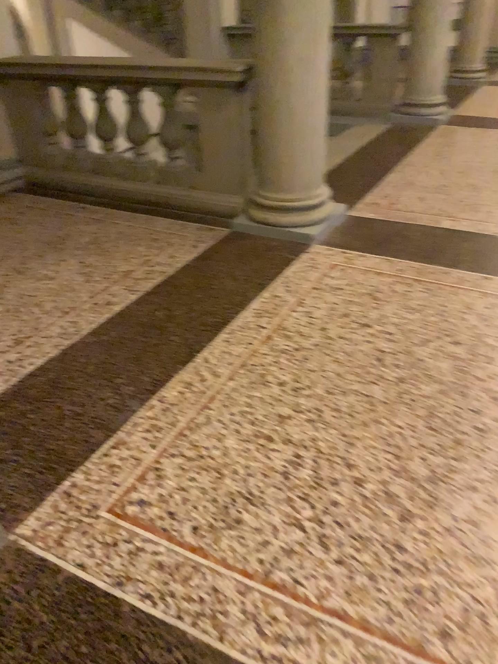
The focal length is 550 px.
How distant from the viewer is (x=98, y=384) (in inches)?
81.7

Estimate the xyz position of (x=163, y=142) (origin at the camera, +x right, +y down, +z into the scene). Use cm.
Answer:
(-55, -118, 357)

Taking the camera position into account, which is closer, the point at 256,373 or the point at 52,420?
the point at 52,420

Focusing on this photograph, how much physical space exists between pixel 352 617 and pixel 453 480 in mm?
544

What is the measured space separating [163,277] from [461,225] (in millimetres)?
1808

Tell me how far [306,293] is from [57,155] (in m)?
2.46

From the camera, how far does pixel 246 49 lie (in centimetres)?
293

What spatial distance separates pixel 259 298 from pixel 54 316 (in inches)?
37.1

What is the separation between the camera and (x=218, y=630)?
4.12 ft

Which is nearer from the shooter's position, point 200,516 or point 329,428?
point 200,516

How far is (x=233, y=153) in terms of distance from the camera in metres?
3.29

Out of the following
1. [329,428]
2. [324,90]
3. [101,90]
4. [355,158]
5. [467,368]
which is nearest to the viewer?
[329,428]

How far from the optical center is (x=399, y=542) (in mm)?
1438

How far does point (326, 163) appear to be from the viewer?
440 cm

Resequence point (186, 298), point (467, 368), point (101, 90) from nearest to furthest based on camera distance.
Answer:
1. point (467, 368)
2. point (186, 298)
3. point (101, 90)

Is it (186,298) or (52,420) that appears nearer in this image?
(52,420)

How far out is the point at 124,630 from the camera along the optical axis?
4.15 ft

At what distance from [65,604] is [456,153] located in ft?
14.9

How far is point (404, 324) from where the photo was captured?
235 cm

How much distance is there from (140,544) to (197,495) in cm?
21

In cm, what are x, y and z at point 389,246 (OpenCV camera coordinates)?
(78, -43, 307)

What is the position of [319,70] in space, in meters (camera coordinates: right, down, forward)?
(0.36, -1.27, 2.77)

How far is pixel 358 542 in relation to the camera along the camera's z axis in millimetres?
1439
